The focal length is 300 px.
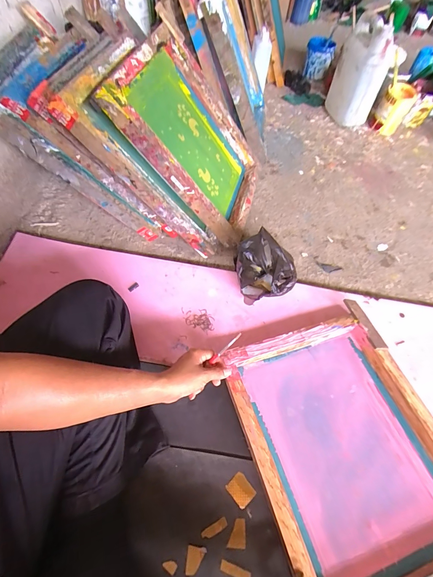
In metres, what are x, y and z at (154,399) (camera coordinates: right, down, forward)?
(-0.104, 0.187, 0.503)

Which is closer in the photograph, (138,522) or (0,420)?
(0,420)

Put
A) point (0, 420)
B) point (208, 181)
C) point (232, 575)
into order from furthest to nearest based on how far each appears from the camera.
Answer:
point (208, 181), point (232, 575), point (0, 420)

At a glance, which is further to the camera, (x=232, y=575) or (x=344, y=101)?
(x=344, y=101)

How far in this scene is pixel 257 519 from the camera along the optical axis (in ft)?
1.665

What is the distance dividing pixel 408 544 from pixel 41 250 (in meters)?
0.949

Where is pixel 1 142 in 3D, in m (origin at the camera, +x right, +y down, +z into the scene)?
(-0.490, -0.331, 0.681)

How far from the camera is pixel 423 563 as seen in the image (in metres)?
0.479

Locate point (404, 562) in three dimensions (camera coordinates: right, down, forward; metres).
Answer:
(0.303, 0.442, 0.483)

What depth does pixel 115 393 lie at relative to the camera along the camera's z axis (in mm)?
455

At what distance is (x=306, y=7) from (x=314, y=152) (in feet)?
3.388

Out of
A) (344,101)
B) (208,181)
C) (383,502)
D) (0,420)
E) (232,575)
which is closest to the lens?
(0,420)

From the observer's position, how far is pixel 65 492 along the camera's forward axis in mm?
458

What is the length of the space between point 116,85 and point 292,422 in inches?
28.95

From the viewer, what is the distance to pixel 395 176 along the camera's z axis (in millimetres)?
1020

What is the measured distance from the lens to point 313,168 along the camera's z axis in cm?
102.9

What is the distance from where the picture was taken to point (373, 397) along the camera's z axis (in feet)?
2.043

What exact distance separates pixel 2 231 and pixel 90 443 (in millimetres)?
580

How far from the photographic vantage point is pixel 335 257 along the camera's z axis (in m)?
0.837

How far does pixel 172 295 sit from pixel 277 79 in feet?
3.507

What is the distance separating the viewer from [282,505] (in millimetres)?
494

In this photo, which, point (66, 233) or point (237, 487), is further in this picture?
point (66, 233)

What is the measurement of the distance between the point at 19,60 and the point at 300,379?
2.935 ft
